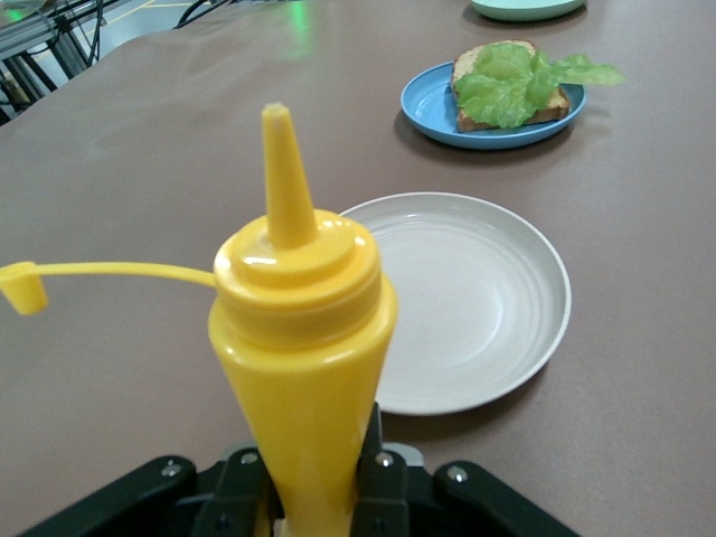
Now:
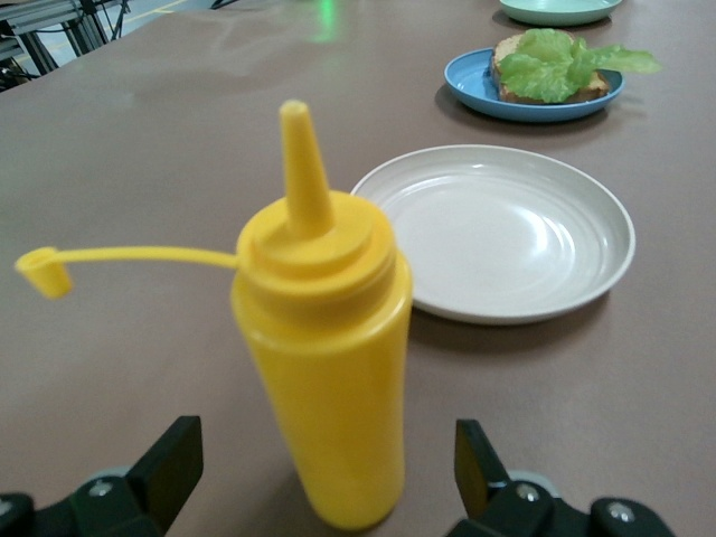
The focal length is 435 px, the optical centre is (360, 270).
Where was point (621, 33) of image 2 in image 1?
[595, 24]
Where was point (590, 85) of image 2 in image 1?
[550, 104]
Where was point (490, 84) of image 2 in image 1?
[451, 102]
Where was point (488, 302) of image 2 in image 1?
[425, 380]
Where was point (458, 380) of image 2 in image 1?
hidden
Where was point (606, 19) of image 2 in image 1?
[582, 8]
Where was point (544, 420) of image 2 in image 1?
hidden
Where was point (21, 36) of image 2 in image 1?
[5, 61]
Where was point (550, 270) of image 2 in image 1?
[492, 336]
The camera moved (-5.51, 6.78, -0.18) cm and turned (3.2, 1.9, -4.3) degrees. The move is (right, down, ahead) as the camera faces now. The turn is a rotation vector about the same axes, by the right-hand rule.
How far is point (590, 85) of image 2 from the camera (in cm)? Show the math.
Match in image 1: (550, 104)
Lens distortion: small
Without the rotation = (550, 104) rotated by (-3.2, -1.9, 4.3) degrees = (540, 147)
Shift in y = 147 - 85 = 62 px
Pixels from centre = 147 - 270 = -123 px
Depth = (focal length · move down - pixels from centre · move ahead) / shift = (435 · 6.78 - (-123) · (-0.18)) / 62 = (2949.3 - 22.14) / 62 = 2927.16 / 62 = 47.2 cm
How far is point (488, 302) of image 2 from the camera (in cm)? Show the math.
Match in image 1: (425, 380)
Lens distortion: small
Without the rotation = (425, 380) rotated by (-3.2, -1.9, 4.3) degrees = (402, 410)
Shift in y = 410 - 302 = 108 px
Pixels from centre = 410 - 270 = 140 px
Depth = (focal length · move down - pixels from centre · move ahead) / shift = (435 · 6.78 - 140 · (-0.18)) / 108 = (2949.3 - (-25.2)) / 108 = 2974.5 / 108 = 27.5 cm
